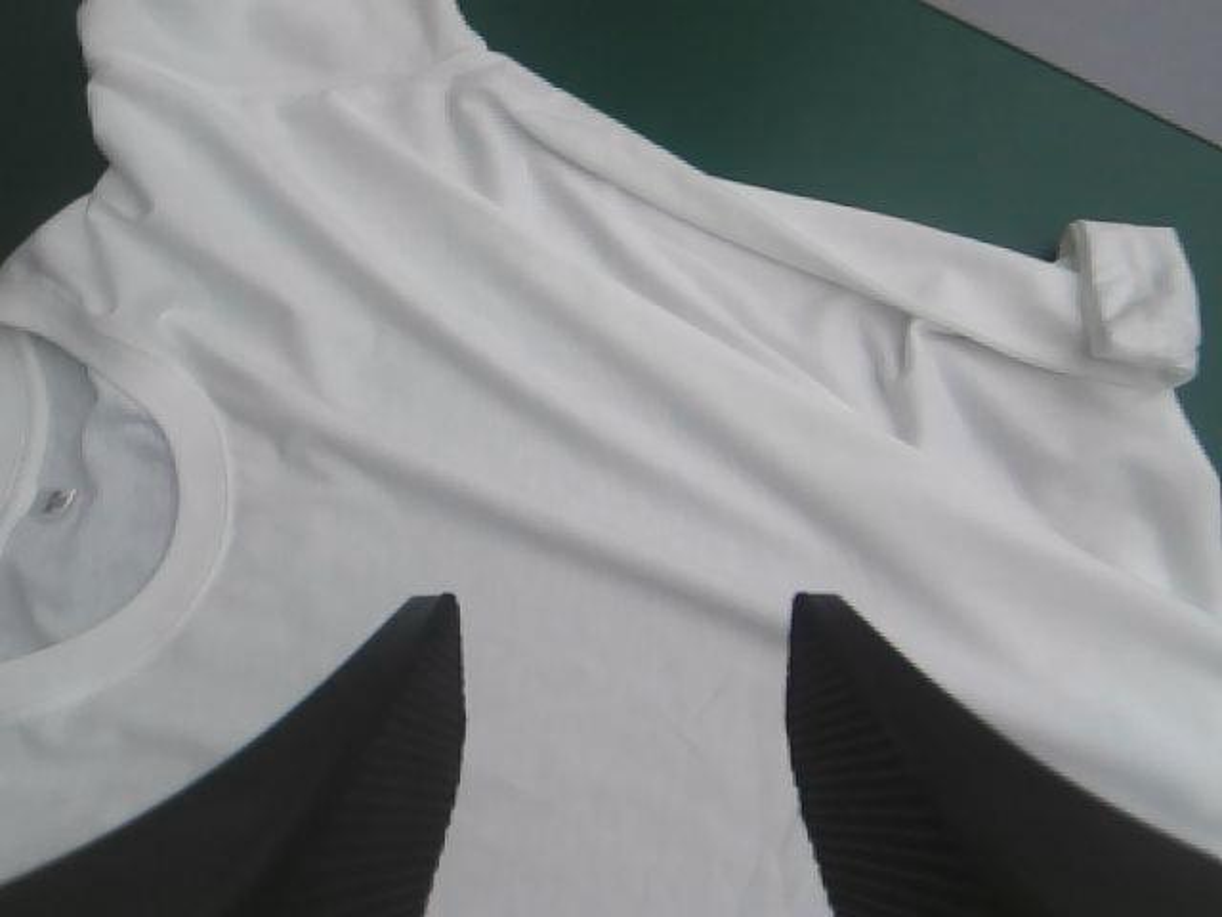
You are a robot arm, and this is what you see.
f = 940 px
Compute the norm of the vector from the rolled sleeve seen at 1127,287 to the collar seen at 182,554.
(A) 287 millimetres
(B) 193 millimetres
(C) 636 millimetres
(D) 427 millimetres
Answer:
D
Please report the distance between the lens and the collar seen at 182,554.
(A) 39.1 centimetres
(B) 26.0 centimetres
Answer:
A
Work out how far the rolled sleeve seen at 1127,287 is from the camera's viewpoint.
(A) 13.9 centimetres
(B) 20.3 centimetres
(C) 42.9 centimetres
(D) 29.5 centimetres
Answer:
C
